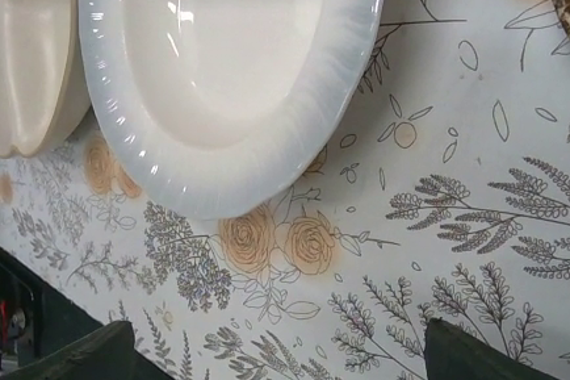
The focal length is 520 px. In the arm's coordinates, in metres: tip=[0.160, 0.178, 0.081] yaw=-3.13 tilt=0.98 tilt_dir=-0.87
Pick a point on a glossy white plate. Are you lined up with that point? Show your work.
Glossy white plate: pixel (226, 51)
Spot straight below the gripper: (405, 292)
Error right in the picture: about -0.088 m
Error up in the picture: about 0.100 m
Picture right, in the arm's axes = (cos(yaw), sin(yaw)) = (cos(-3.13), sin(-3.13)) = (-1.000, -0.012)
Picture up, in the arm's axes = (-sin(yaw), cos(yaw)) = (0.012, -1.000)
Move = error right * picture right + error up * picture up = -0.088 * (-1.000, -0.012) + 0.100 * (0.012, -1.000) = (0.089, -0.099) m
New position = tip + move = (0.160, 0.178) + (0.089, -0.099) = (0.249, 0.079) m
Length of the move = sqrt(0.089^2 + (-0.099)^2) = 0.133 m
Lined up (within 0.02 m)? 0.133 >= 0.02, so no
